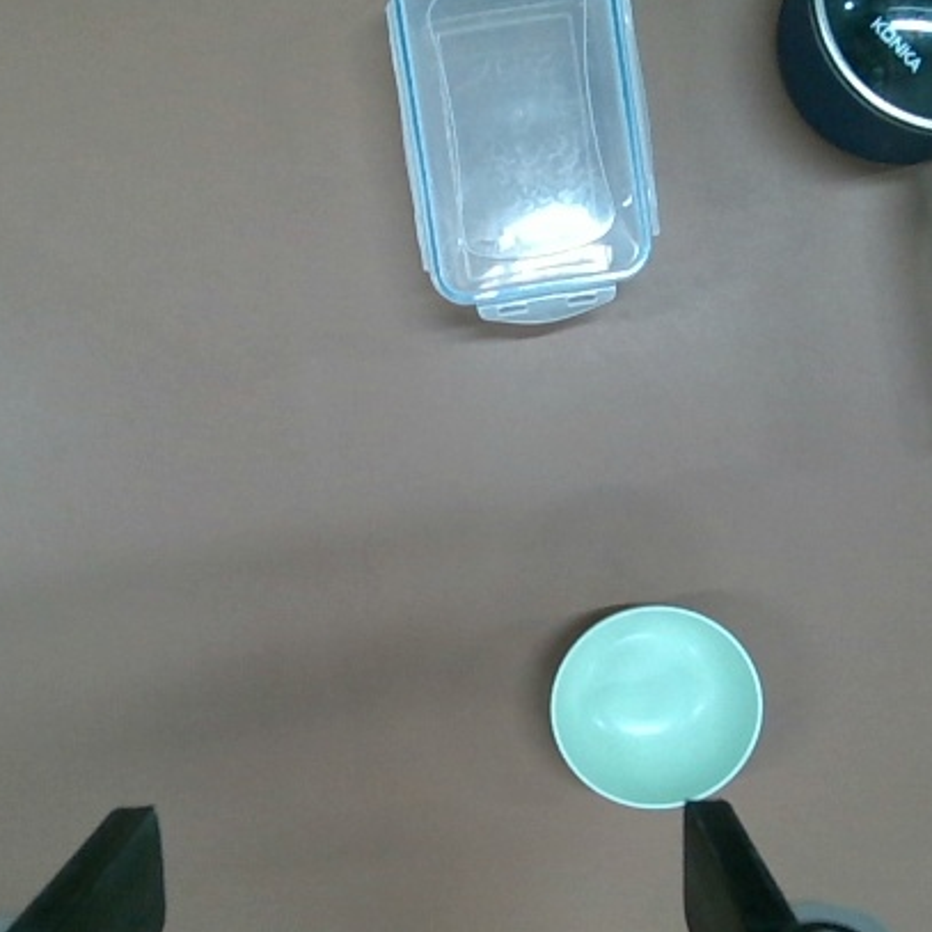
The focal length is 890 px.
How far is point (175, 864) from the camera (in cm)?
63.2
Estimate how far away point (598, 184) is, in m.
0.510
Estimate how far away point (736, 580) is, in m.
0.595
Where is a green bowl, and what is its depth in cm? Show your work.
Pixel: (656, 688)
Edges: (553, 707), (761, 707)
Size in pixels = 761 - 553 = 208 px
Real size ≈ 13.5 cm
Distance = focal length · real size / size in pixels = 890 · 13.5 / 208 = 57.8 cm
